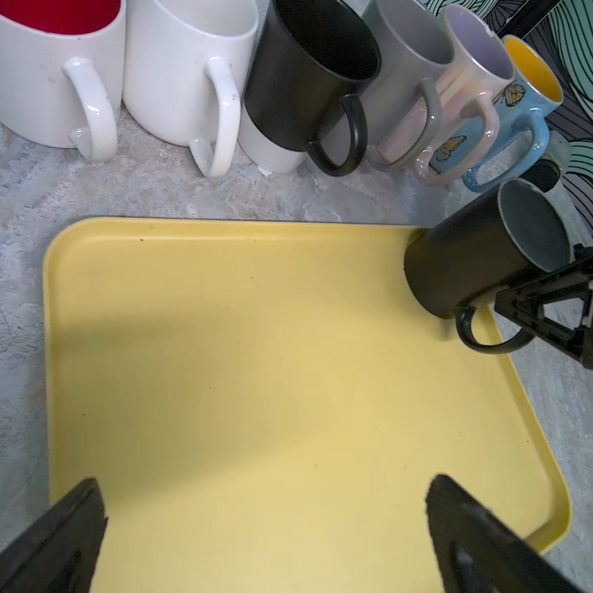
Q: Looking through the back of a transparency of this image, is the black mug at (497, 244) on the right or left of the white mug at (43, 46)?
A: left
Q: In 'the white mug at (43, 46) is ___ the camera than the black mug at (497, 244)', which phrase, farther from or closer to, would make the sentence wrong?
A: farther from
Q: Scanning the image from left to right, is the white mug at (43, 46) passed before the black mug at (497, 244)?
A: yes
